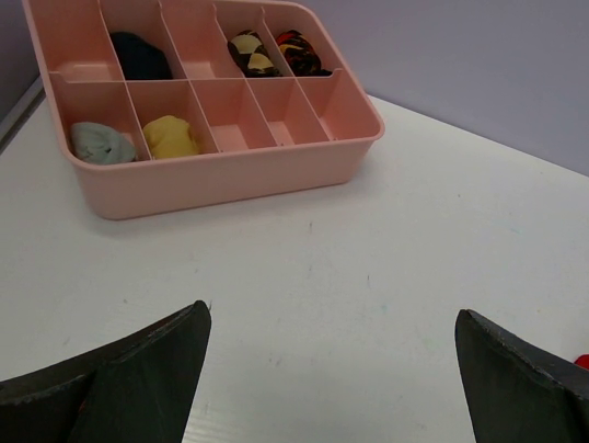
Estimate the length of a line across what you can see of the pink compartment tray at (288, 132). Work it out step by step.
Real size ≈ 31.0 cm
Edge pixels: (51, 113), (346, 65)
Apparent size = √((346 - 51)² + (113 - 65)²) = 299 px
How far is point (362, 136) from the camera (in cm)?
49.3
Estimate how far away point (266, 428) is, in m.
0.353
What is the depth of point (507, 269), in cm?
53.9
